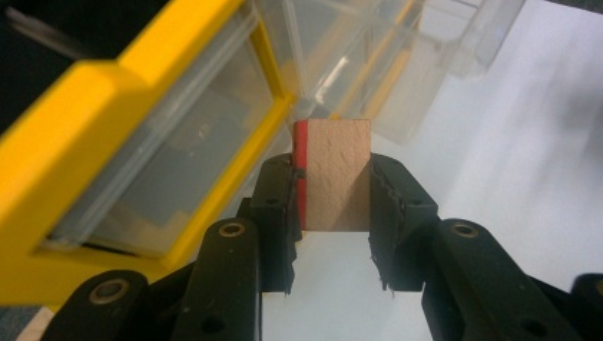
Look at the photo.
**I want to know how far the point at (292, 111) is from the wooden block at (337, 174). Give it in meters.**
Around 0.124 meters, point to point.

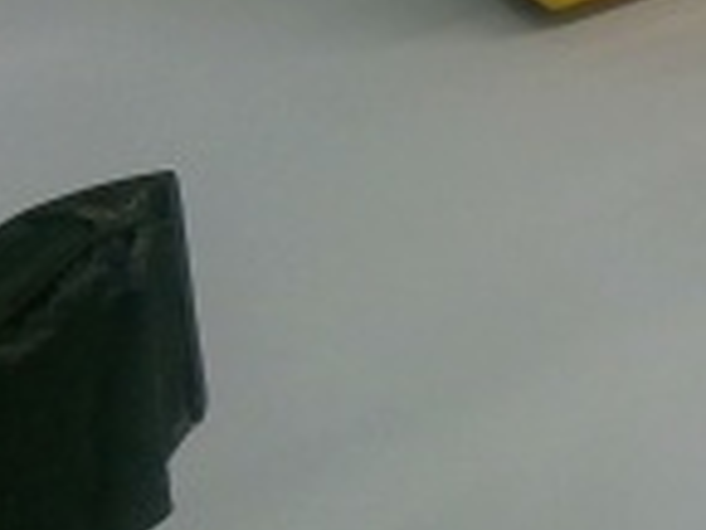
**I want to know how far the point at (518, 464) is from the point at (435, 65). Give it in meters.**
Around 0.154 meters, point to point.

